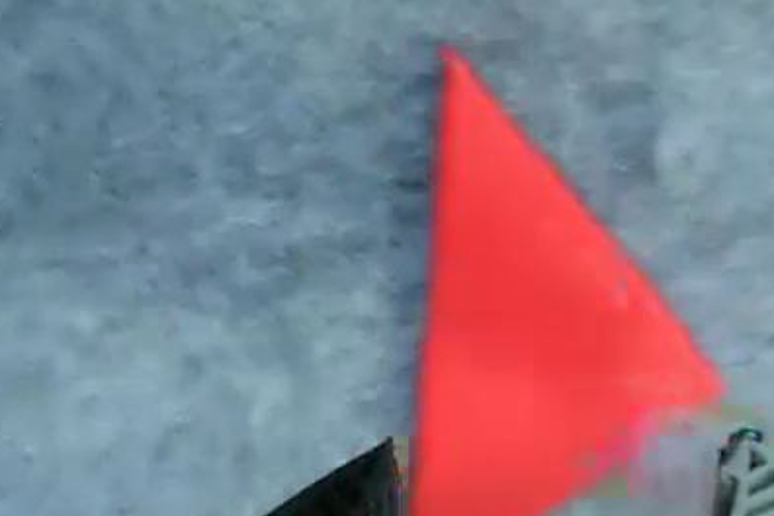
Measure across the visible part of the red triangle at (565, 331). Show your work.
Physical size ≈ 4.3 cm
Endpoints: (428, 321), (693, 342)
Size in pixels = √((693 − 428)² + (342 − 321)²) = 266 px
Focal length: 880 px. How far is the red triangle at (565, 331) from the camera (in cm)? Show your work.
Depth = focal length × physical size / size in pixels = 880 × 4.3 / 266 = 14.2 cm
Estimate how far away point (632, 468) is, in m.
0.154
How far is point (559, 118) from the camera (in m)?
0.124
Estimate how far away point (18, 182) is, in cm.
12.7
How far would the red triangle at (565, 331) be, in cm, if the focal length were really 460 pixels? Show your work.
Depth = focal length × physical size / size in pixels = 460 × 4.3 / 266 = 7.4 cm
